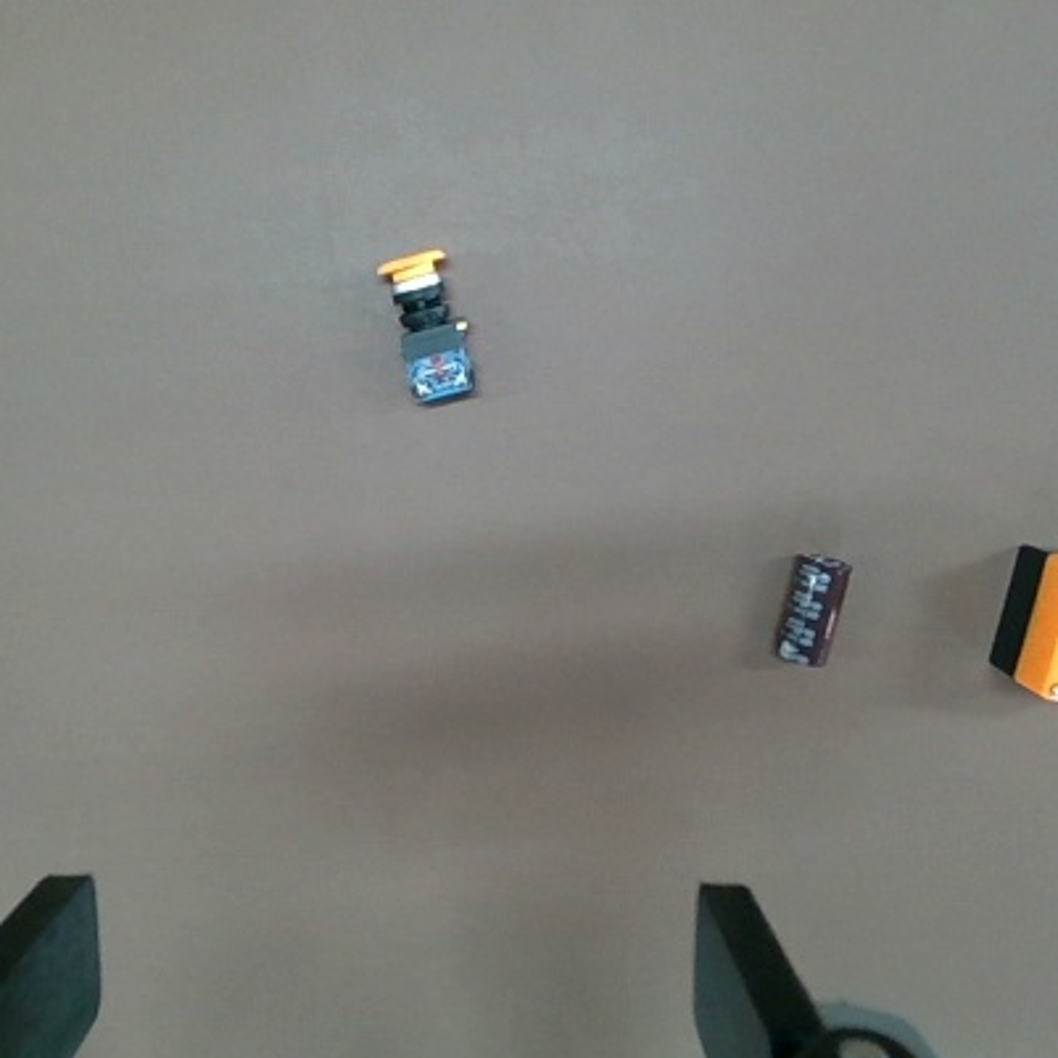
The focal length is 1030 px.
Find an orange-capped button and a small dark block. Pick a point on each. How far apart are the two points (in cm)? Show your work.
Orange-capped button: at (431, 336), depth ≈ 56.6 cm
Small dark block: at (813, 610), depth ≈ 59.2 cm
Gap in the image plane ≈ 26.9 cm
Depth gap = 59.2 - 56.6 = 2.6 cm
Distance = √(gap in the image plane² + depth gap²) = √(26.9² + 2.6²) = 27.0 cm
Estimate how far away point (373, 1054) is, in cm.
67.8
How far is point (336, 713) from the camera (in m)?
0.634
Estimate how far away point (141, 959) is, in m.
0.668
